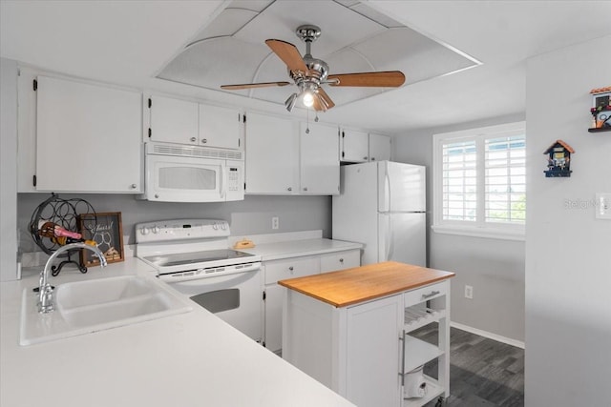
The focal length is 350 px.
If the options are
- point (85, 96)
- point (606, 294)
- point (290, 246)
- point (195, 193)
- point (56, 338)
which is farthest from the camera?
point (290, 246)

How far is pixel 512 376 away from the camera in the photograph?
8.73 ft

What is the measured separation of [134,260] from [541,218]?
2.72 meters

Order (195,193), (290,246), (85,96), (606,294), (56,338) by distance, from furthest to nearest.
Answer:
(290,246), (195,193), (85,96), (606,294), (56,338)

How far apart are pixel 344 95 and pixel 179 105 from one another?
132 cm

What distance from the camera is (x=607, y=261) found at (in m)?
1.74

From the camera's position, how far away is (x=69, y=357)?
0.98 m

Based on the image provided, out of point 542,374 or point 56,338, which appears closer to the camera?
point 56,338

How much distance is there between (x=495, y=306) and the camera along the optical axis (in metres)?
3.38

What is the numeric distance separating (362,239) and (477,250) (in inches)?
46.1

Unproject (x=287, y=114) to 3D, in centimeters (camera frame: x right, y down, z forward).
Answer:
(-17, -85, 331)

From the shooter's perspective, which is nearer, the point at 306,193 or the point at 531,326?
the point at 531,326

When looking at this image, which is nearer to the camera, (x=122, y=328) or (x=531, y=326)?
(x=122, y=328)

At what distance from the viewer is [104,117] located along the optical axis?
2396 millimetres

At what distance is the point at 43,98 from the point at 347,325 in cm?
231

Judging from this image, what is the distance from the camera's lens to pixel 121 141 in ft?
8.09

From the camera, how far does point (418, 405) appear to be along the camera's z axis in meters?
2.15

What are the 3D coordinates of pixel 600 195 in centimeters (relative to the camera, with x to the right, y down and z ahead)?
(150, -4, 176)

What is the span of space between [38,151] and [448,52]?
103 inches

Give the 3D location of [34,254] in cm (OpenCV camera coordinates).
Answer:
(-187, 36, 238)

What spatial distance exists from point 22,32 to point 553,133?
2.80 metres

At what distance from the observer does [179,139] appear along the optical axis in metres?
2.70

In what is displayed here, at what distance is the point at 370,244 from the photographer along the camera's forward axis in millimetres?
3500
